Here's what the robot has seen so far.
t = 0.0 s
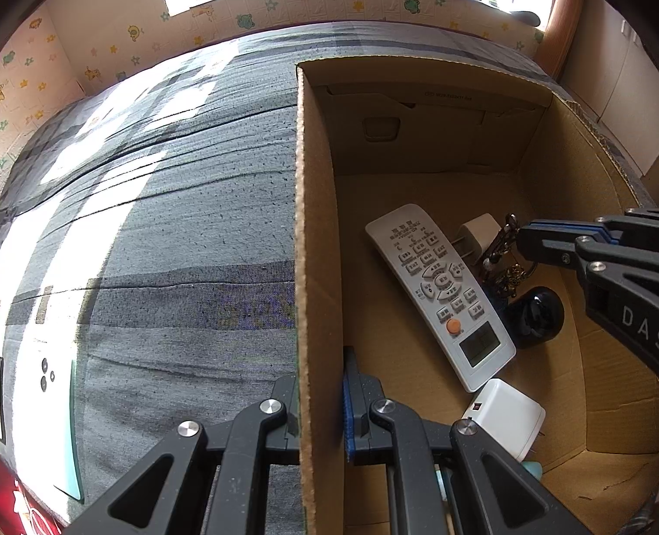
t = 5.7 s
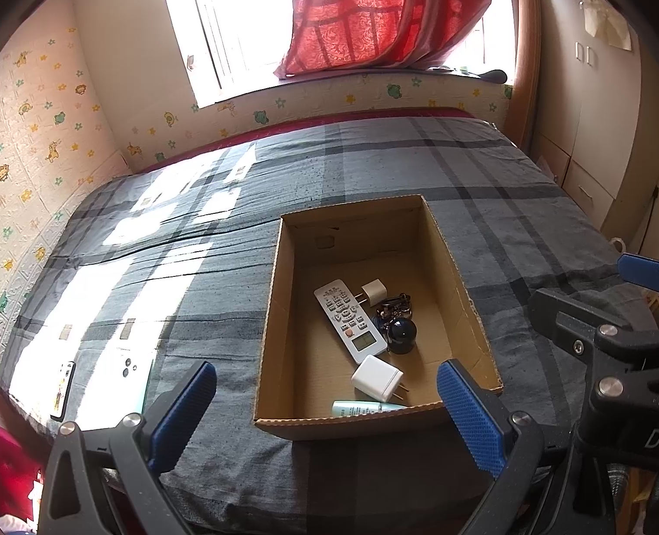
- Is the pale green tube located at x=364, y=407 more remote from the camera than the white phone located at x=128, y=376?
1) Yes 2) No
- 2
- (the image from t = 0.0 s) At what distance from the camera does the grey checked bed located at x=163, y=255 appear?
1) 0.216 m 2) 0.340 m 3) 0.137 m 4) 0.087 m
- 1
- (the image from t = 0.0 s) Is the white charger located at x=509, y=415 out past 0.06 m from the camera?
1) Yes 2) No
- 1
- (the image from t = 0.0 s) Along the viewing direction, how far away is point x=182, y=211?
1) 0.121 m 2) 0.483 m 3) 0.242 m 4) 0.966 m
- 3
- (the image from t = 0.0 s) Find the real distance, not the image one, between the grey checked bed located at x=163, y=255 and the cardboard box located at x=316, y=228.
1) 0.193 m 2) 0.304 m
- 1
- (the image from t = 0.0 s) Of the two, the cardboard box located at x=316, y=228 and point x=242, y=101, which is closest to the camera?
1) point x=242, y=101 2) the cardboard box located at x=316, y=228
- 2
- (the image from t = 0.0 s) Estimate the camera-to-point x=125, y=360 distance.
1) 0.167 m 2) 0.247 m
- 1
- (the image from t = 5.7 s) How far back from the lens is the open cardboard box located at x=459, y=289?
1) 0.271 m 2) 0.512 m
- 1
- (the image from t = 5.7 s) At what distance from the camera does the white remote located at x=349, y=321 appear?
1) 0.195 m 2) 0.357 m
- 2
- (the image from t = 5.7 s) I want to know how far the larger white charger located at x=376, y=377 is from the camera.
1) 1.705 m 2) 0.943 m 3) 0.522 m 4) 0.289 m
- 4
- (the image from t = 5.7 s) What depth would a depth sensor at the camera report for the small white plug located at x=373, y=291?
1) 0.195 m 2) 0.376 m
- 2
